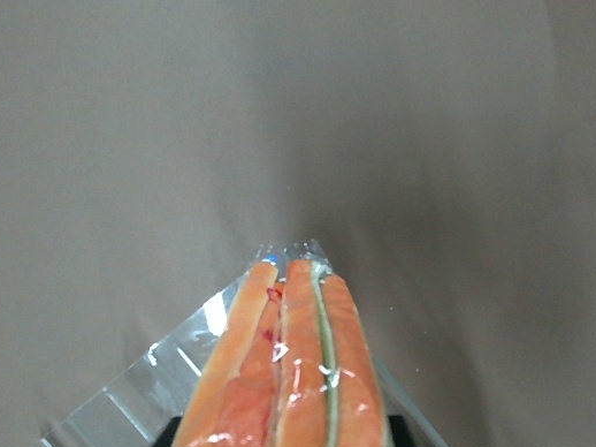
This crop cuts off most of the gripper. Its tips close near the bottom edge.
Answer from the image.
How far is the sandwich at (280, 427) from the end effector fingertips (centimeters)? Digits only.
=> 4.7
